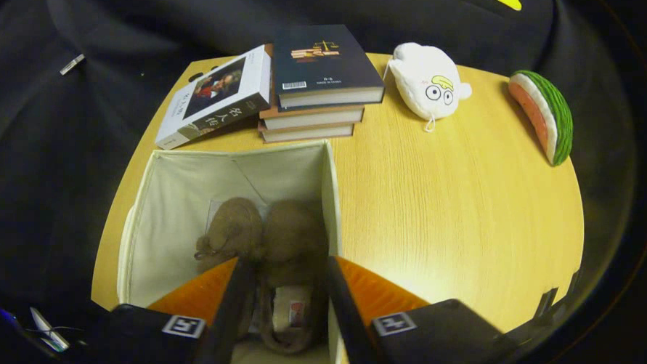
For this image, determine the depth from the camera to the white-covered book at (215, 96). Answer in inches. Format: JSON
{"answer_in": 14.6}
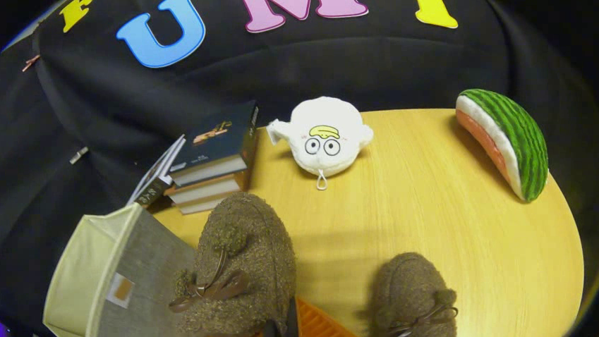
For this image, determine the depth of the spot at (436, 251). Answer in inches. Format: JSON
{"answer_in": 10.0}
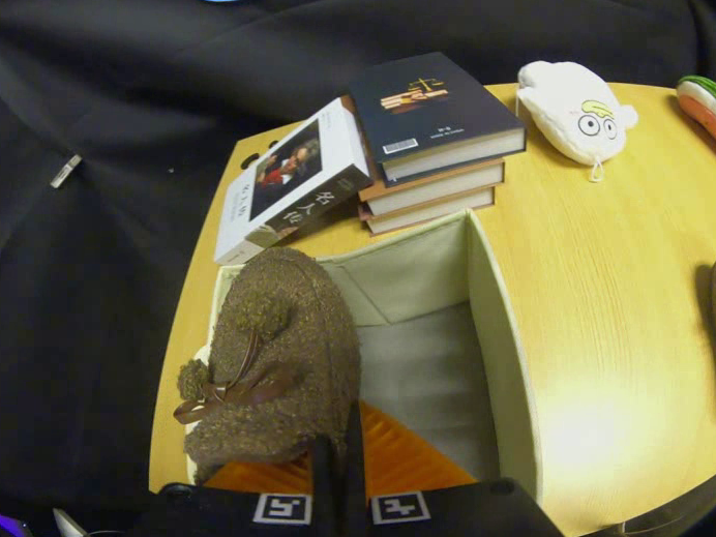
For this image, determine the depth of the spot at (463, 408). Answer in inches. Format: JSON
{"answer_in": 11.2}
